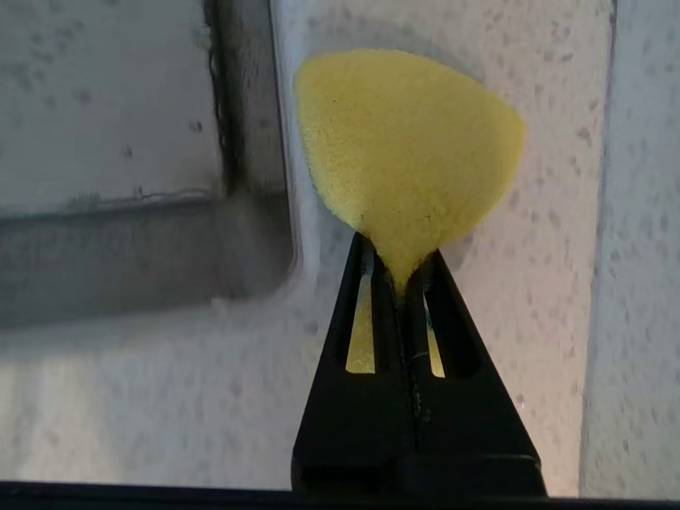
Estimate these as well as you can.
<question>Which is further off, point x=146, y=86 or point x=117, y=329?</question>
<answer>point x=146, y=86</answer>
<question>Distance from point x=295, y=381 to point x=61, y=350? (Unit: millimetres)</question>
<answer>65 mm</answer>
<question>Point x=477, y=53 — depth? (Unit: millimetres)</question>
<answer>128 mm</answer>
<question>Tell me the distance from the viewpoint to point x=295, y=381. (Unit: millimetres)</question>
<answer>139 mm</answer>
<question>Find the distance between point x=505, y=253 and the camera. (Unit: millimetres)</question>
<answer>147 mm</answer>
<question>Depth to point x=578, y=226, please. (Unit: millimetres)</question>
<answer>151 mm</answer>
<question>What's the distance between point x=477, y=53 and point x=146, y=86? (Unit: millimetres)</question>
<answer>243 mm</answer>
